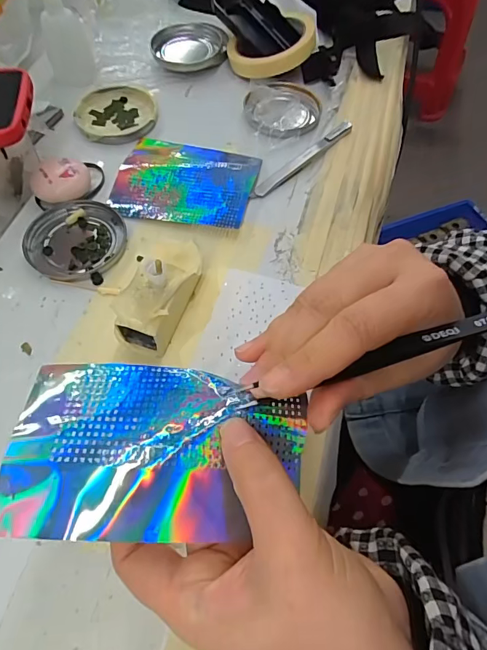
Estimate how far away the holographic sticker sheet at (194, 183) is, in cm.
37.9
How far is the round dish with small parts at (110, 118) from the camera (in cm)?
42.3
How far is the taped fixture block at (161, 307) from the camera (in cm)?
29.8
